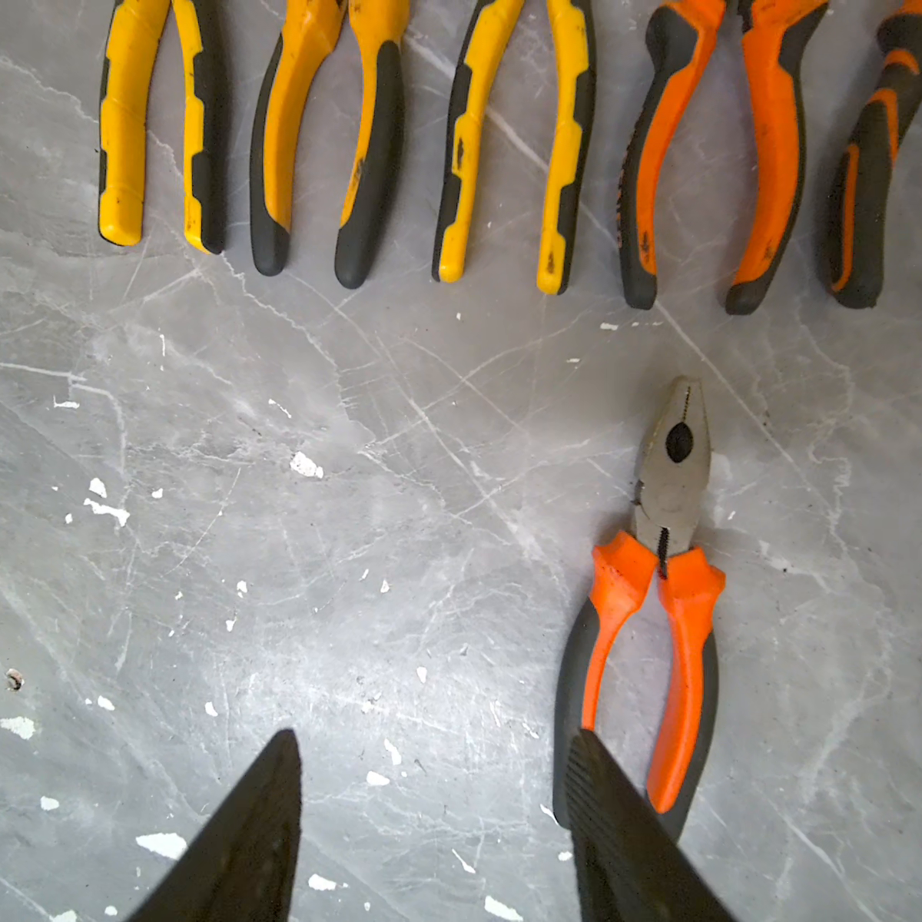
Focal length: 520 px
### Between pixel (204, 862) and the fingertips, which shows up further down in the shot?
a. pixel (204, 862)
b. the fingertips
a.

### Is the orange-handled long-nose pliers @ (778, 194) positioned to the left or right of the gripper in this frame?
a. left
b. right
b.

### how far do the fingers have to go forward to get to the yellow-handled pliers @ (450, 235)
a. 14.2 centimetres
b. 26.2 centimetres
a.

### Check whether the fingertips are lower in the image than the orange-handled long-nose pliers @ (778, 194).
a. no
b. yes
b.

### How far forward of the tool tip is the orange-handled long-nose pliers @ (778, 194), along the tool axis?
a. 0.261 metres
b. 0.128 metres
b.

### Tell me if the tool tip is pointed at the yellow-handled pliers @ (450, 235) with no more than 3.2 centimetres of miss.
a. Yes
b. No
b.

